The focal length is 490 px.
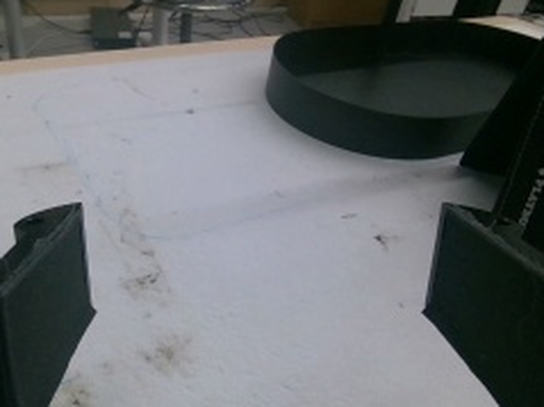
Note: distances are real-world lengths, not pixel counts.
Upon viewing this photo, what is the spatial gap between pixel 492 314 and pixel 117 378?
4.73 inches

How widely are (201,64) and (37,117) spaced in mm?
162

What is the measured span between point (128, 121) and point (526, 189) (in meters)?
0.227

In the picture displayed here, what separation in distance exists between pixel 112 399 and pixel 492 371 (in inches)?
4.50

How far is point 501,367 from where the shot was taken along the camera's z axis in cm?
8.7

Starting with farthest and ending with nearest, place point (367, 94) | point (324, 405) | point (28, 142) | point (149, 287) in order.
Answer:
point (367, 94), point (28, 142), point (149, 287), point (324, 405)

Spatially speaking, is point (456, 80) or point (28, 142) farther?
point (456, 80)

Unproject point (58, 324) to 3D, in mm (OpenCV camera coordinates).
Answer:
(-37, 21, 82)

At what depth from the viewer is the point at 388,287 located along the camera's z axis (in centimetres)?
22.5

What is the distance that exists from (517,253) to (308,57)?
362 mm

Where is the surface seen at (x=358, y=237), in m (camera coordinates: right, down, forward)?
(0.042, 0.017, 0.253)

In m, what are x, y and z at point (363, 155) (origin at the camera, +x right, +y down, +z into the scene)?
(0.057, -0.030, 0.326)

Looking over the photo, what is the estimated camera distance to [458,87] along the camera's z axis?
452 millimetres

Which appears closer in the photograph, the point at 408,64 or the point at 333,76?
the point at 333,76

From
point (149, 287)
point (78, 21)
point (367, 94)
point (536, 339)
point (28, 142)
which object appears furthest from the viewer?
point (78, 21)

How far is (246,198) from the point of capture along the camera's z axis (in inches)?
10.42

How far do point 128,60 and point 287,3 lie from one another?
258.2cm

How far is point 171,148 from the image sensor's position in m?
0.294

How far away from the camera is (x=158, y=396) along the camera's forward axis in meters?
0.156

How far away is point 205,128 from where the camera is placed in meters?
0.324

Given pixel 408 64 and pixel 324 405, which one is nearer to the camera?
pixel 324 405

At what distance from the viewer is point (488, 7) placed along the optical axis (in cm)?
185.8

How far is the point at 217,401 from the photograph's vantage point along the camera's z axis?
15.9cm
